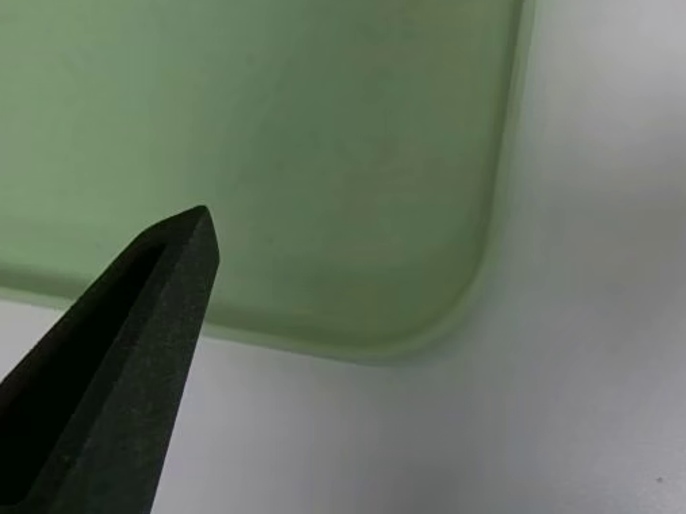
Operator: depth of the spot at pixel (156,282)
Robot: 105mm, roughly.
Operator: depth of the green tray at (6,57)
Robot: 264mm, roughly.
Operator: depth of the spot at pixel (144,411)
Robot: 98mm, roughly.
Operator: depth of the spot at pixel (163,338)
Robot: 104mm, roughly.
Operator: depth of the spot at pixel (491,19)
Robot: 222mm, roughly.
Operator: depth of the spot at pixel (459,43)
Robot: 225mm, roughly.
